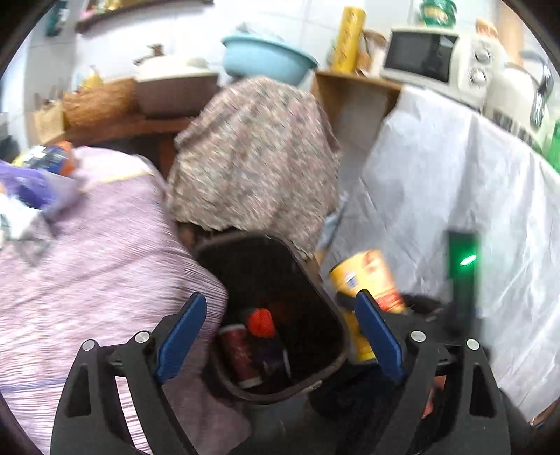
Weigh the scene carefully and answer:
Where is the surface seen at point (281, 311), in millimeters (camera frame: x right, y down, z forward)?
(2, 184, 494)

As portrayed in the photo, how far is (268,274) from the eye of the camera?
49.3 centimetres

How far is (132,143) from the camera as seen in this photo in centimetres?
50.4

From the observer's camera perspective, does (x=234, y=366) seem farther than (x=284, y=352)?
No

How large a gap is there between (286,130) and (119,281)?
0.587 meters

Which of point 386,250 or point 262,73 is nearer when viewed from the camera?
point 386,250

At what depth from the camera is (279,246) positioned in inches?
17.14

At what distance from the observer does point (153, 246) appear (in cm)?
16.6

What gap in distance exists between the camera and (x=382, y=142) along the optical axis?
47.3cm

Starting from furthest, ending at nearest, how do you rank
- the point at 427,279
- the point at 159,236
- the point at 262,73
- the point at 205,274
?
the point at 262,73
the point at 427,279
the point at 205,274
the point at 159,236

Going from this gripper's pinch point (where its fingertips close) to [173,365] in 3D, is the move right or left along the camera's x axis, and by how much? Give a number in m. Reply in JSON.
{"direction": "left", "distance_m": 0.044}

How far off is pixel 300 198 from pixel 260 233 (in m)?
0.378

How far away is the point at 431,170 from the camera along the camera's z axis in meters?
0.348

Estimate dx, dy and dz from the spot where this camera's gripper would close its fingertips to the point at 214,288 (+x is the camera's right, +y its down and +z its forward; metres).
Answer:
(-0.071, 0.023, 0.087)

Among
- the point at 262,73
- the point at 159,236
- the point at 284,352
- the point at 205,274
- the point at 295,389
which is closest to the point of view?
the point at 159,236

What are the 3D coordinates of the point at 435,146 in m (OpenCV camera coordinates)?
(0.320, -0.183, 0.333)

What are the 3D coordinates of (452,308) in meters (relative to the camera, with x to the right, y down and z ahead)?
(0.134, 0.058, 0.121)

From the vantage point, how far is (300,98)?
545mm

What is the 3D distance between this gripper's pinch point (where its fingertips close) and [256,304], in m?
0.473

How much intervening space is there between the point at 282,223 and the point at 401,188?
48.6cm

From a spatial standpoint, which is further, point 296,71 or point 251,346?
point 296,71

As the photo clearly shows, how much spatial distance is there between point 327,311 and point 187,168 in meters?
0.550

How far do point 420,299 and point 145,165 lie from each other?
0.424 metres

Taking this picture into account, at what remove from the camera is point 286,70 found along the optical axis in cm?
53.1

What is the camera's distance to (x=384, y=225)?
18.45 inches

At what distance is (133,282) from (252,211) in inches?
24.23

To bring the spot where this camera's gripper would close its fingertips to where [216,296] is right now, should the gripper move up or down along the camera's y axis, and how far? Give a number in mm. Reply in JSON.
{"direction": "down", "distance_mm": 32}
